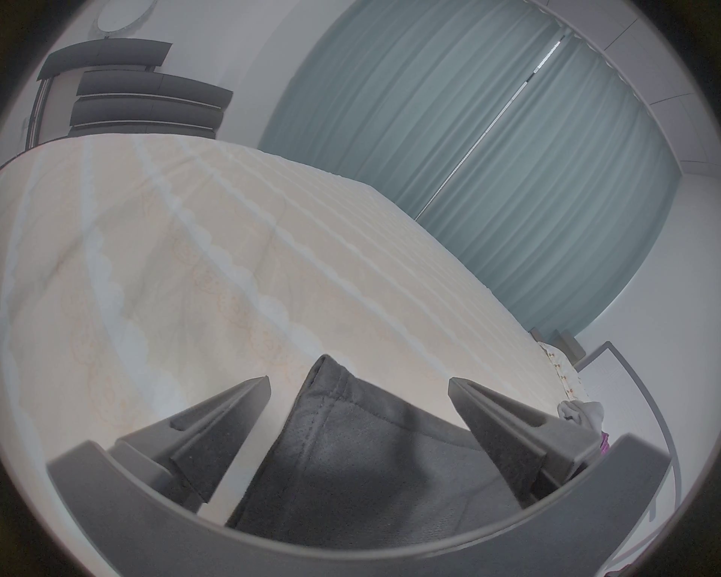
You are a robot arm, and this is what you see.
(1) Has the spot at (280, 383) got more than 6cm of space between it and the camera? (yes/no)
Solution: Yes
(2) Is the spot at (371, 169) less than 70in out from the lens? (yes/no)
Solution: Yes
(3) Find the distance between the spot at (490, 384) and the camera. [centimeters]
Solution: 20.6cm
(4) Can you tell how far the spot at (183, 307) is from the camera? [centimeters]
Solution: 7.9cm
